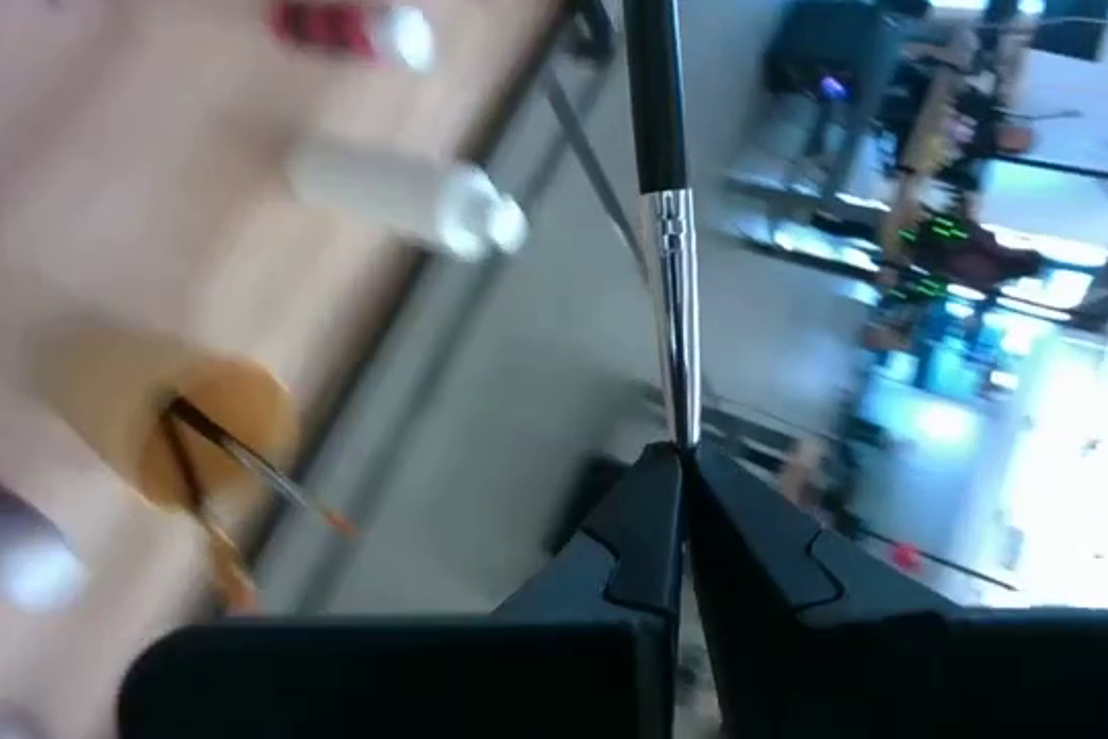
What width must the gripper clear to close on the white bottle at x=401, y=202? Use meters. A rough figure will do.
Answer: ~0.05 m
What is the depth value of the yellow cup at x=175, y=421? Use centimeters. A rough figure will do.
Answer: ~34 cm
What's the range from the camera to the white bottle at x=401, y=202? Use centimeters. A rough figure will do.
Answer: ~38 cm
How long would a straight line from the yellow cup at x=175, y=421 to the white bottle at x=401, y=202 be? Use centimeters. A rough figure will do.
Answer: ~16 cm
